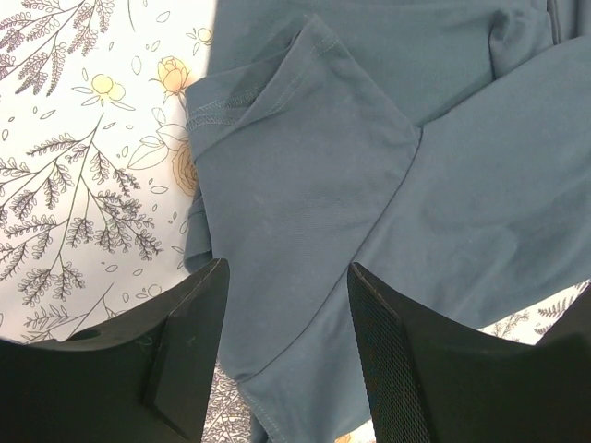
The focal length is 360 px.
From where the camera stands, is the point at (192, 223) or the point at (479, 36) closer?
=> The point at (192, 223).
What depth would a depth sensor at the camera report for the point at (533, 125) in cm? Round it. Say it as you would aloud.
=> Twenty-nine centimetres.
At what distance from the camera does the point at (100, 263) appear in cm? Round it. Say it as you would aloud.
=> Twenty-two centimetres.
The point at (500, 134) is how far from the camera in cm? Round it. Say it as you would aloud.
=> Twenty-eight centimetres.
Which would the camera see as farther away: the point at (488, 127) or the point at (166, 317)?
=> The point at (488, 127).
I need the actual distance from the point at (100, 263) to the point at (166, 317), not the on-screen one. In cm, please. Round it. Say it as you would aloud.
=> Sixteen centimetres.
